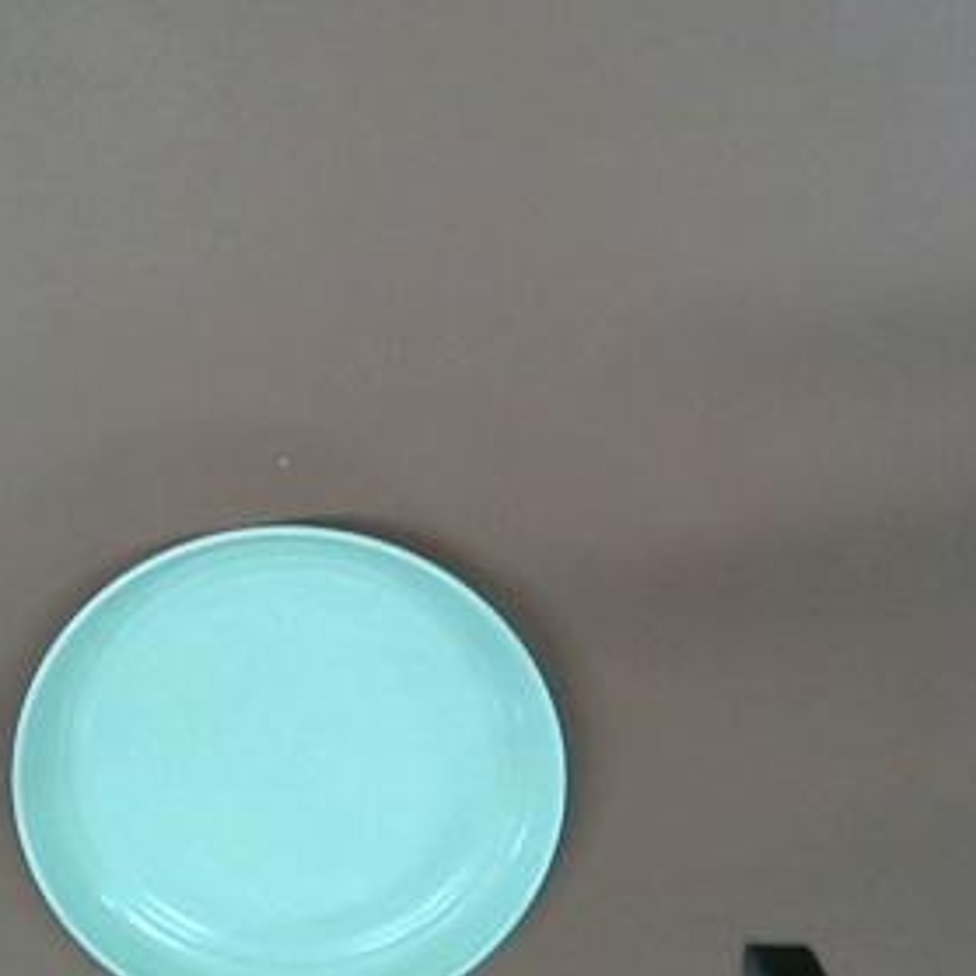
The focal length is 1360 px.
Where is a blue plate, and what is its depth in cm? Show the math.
Position in the image: (285, 781)
Edges: (15, 778), (564, 778)
Span in the image = 564 - 15 = 549 px
Actual span ≈ 19.8 cm
Distance = focal length × actual span / span in the image = 1360 × 19.8 / 549 = 49.0 cm
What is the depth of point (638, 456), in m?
0.49
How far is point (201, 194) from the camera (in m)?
0.46
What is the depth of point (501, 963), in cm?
53.4
